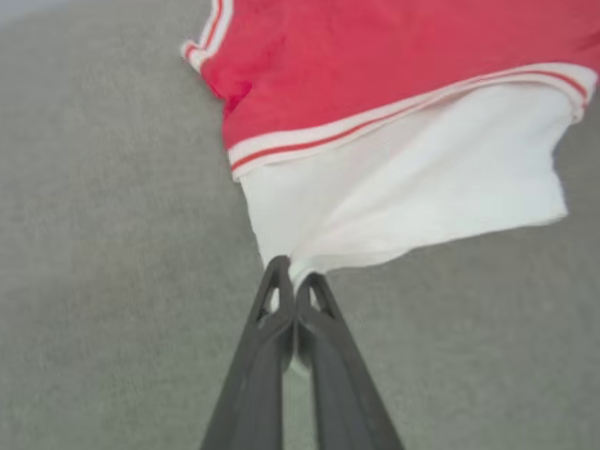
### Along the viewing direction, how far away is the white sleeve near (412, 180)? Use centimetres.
Approx. 17.3 centimetres.

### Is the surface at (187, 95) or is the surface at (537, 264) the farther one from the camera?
The surface at (187, 95).

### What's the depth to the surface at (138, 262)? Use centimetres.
Approx. 20.4 centimetres.

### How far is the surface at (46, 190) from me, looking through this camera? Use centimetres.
Approx. 22.1 centimetres.

